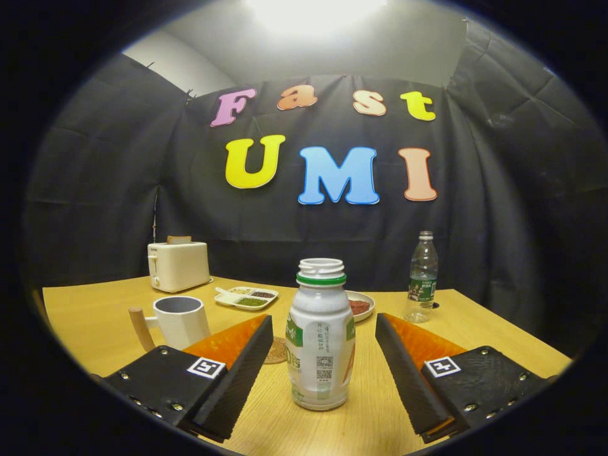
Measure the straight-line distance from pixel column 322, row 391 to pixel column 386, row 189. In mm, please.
842
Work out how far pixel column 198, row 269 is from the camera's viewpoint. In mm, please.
651
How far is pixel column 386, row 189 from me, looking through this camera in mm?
814
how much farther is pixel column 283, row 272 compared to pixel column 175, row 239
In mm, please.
268
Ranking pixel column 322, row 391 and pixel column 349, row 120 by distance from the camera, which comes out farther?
pixel column 349, row 120
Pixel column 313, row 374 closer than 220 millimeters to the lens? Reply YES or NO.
YES.
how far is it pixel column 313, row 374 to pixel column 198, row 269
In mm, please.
645
